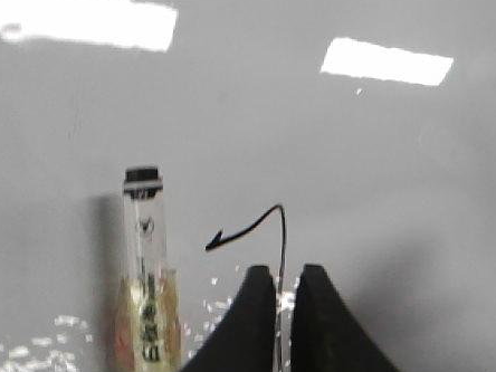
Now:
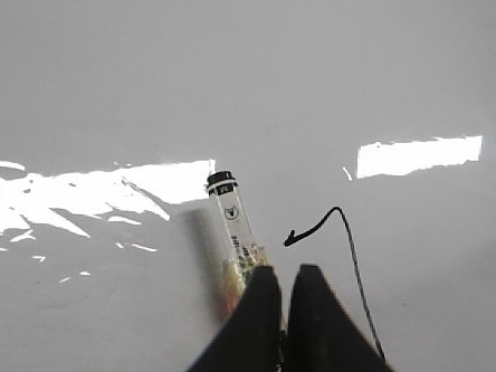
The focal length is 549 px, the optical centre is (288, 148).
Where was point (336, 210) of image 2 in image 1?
[277, 209]
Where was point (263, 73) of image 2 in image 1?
[236, 22]
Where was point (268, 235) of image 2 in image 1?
[190, 235]
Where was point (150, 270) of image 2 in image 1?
[29, 273]
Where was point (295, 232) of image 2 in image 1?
[222, 234]
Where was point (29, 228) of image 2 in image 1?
out of view
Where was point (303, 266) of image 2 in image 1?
on the gripper
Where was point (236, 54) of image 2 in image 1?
out of view
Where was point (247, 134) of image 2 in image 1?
[196, 103]
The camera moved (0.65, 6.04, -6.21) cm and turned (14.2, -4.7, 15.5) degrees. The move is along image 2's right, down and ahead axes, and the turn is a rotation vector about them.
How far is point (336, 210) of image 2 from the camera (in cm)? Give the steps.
Match in image 1: (277, 209)
Lens distortion: small
With the camera's turn undone = (277, 209) rotated by (-14.2, 4.7, -15.5) degrees = (359, 347)
Shift in y = 347 - 210 = 137 px
Pixels from centre = 347 - 148 = 199 px
Depth = (focal length * move down - pixels from centre * move ahead) / shift = (549 * 6.04 - 199 * (-6.21)) / 137 = (3315.96 - (-1235.79)) / 137 = 4551.75 / 137 = 33.2 cm
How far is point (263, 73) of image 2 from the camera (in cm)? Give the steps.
Match in image 1: (236, 22)
Lens distortion: small
With the camera's turn undone = (236, 22) rotated by (-14.2, 4.7, -15.5) degrees = (269, 171)
Shift in y = 171 - 73 = 98 px
Pixels from centre = 171 - 148 = 23 px
Depth = (focal length * move down - pixels from centre * move ahead) / shift = (549 * 6.04 - 23 * (-6.21)) / 98 = (3315.96 - (-142.83)) / 98 = 3458.79 / 98 = 35.3 cm
